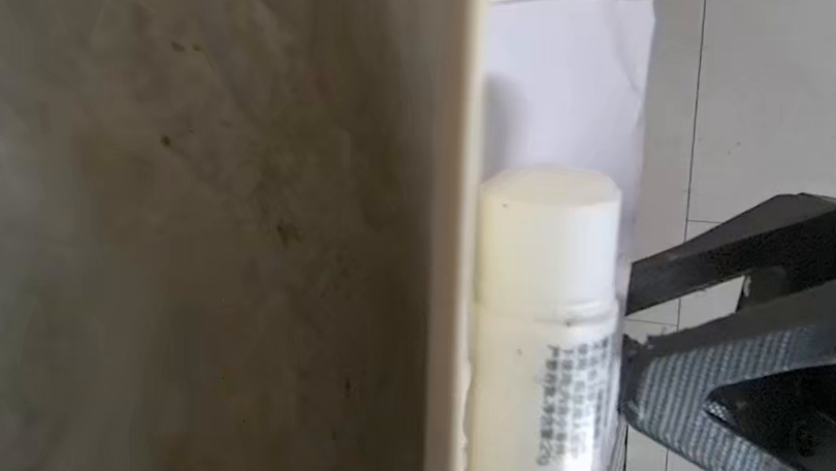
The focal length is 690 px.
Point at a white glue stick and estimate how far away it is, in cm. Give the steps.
Pixel: (548, 220)
Endpoints: (469, 432), (600, 439)
Size in pixels = sqrt((600 - 469)^2 + (439 - 432)^2) = 131 px
Real size ≈ 1.9 cm
Distance from the camera = focal length * real size / size in pixels = 690 * 1.9 / 131 = 10.0 cm
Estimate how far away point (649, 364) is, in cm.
13.1
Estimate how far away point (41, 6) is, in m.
0.056
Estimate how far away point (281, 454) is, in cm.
9.6
